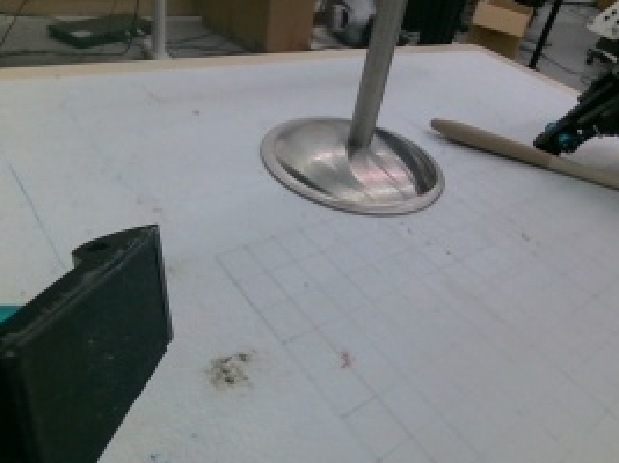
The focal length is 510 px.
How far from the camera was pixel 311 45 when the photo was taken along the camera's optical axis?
2404 millimetres

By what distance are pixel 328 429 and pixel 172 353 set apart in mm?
79

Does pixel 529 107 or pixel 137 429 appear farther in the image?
pixel 529 107

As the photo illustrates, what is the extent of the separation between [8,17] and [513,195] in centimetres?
225.0

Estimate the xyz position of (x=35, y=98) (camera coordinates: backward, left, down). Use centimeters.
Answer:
(-40.8, 21.1, -10.4)

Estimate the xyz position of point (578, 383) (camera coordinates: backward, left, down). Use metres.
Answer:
(-0.257, -0.143, 0.081)

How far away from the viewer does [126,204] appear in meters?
0.32

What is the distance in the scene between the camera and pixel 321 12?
255.1cm

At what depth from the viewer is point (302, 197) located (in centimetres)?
35.6

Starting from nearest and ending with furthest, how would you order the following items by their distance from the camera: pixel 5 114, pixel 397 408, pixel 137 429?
pixel 137 429
pixel 397 408
pixel 5 114

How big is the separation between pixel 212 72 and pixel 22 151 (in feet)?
0.70

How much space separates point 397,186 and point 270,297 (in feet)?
0.51

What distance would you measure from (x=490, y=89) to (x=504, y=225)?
0.33 meters

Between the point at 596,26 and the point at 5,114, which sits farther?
the point at 596,26

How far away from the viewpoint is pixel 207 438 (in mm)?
208

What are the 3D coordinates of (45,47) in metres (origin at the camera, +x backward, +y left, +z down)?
(-1.939, 0.973, -0.685)

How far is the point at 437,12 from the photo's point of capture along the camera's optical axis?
203.5cm

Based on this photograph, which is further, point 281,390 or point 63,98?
point 63,98

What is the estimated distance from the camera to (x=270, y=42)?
223.1 centimetres

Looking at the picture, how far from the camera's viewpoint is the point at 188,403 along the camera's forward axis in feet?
0.72

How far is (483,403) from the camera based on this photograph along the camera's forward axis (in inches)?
9.40

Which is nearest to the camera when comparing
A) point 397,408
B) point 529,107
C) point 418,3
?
point 397,408

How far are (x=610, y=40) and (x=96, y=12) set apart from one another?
7.291 ft
